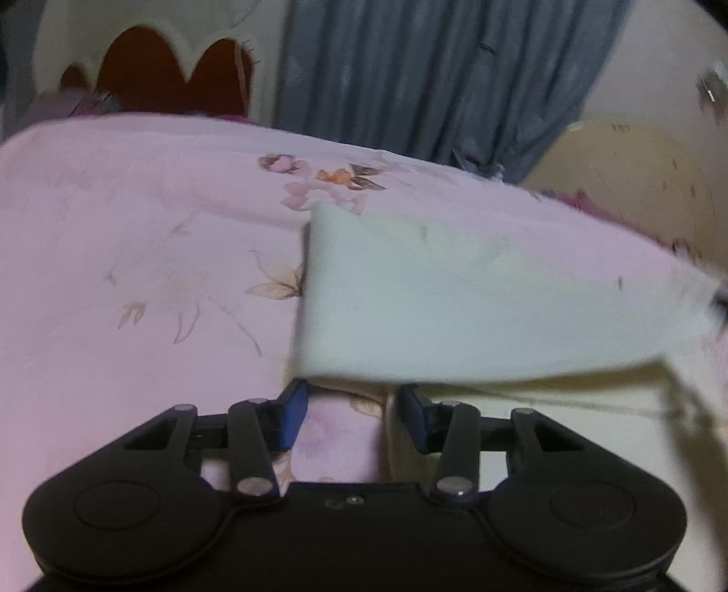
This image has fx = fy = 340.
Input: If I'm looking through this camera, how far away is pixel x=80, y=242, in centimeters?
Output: Approximately 18.3 cm.
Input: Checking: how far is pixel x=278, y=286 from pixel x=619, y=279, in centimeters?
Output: About 36.2 cm apart.
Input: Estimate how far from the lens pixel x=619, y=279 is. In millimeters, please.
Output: It's about 302 mm away.
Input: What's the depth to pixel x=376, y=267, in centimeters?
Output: About 19.9 cm from the camera.
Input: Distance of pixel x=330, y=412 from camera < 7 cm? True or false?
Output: false
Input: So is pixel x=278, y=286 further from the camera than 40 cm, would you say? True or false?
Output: false
